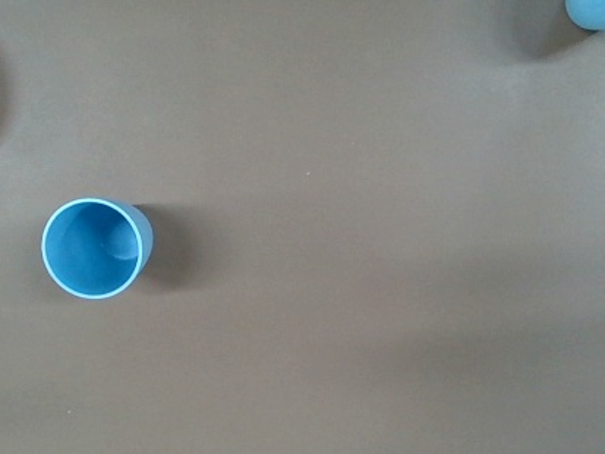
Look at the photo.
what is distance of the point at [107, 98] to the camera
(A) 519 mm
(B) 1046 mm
(A) 519 mm
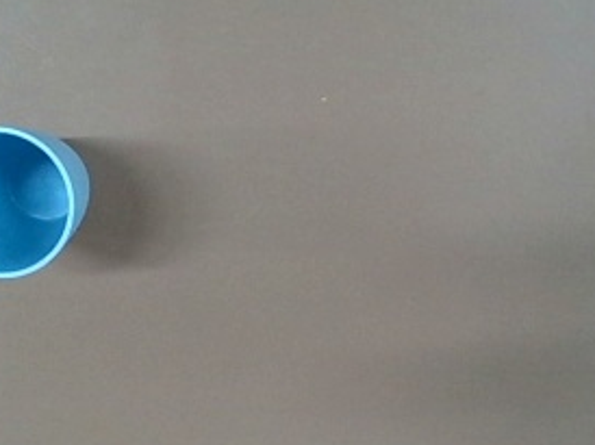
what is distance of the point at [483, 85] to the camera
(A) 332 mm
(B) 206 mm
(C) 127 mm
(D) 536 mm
(D) 536 mm
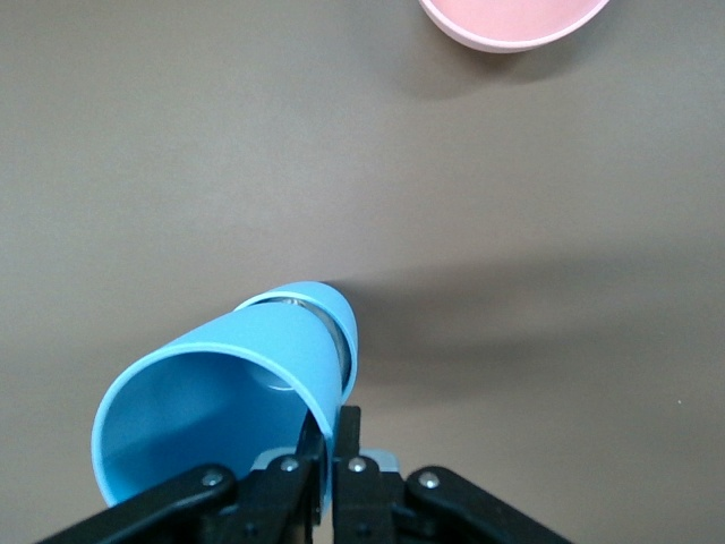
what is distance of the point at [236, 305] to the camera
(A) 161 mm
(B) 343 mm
(B) 343 mm
